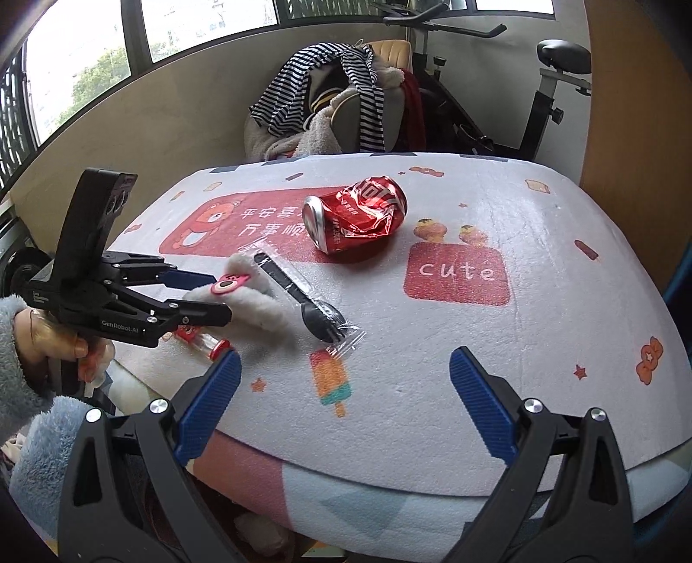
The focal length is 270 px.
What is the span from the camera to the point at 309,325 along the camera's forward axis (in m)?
0.191

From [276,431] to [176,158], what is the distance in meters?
1.211

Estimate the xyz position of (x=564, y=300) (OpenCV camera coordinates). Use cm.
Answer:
(19.1, 2.0, 17.5)

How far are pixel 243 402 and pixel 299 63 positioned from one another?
99.2 centimetres

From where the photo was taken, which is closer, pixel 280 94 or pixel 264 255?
pixel 264 255

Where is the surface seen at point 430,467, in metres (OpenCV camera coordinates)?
(0.047, 0.107, 0.117)

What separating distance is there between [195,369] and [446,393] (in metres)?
0.196

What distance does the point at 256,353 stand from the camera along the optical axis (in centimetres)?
19.6

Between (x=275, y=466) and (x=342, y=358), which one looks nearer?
(x=275, y=466)

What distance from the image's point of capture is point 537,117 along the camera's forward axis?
0.556 metres

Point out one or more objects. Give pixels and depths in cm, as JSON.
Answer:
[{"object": "fleecy printed table cover", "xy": [541, 303], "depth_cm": 18.0}]

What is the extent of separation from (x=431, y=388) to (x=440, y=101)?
3.599 feet

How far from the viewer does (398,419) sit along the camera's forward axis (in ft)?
0.471

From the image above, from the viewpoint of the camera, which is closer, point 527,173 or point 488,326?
point 488,326

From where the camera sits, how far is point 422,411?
0.472 ft

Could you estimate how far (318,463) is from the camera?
130mm

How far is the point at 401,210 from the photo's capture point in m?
0.253

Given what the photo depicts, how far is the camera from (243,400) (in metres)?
0.167
